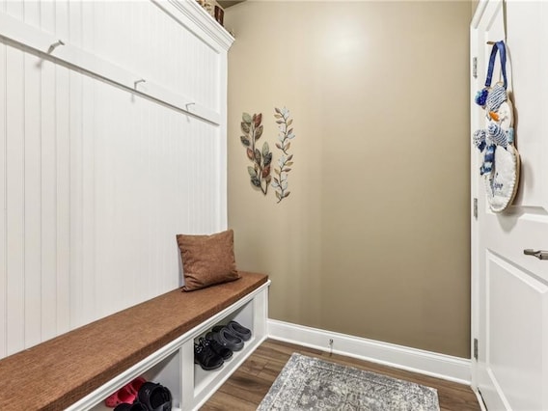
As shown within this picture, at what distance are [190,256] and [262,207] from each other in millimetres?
677

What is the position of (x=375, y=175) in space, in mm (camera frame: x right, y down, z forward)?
(699, -208, 1829)

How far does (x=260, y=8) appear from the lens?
224 cm

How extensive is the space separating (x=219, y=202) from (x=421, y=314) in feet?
5.55

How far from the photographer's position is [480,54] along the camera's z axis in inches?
55.5

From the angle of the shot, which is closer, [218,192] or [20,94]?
[20,94]

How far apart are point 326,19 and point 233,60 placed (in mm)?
832

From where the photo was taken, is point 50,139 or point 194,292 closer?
point 50,139

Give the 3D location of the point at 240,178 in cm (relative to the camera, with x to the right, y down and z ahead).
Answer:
(-27, -22, 231)

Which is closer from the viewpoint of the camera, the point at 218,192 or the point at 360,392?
the point at 360,392

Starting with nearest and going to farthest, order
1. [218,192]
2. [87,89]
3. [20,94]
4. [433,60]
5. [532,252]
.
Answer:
[532,252] < [20,94] < [87,89] < [433,60] < [218,192]

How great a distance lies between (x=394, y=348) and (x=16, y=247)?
2102mm

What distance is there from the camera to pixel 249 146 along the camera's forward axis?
2261 mm

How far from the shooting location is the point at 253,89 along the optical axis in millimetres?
2258

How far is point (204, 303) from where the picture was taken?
5.34 feet

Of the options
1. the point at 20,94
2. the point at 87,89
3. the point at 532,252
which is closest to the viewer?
the point at 532,252

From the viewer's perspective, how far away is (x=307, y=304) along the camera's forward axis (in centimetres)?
207

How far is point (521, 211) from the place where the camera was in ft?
3.09

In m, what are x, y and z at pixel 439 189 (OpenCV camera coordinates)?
(1.04, -0.10, 1.66)

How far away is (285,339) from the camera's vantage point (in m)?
2.13

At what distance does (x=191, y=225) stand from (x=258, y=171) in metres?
0.66

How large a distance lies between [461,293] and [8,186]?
2338 millimetres

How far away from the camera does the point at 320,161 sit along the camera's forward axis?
78.7 inches
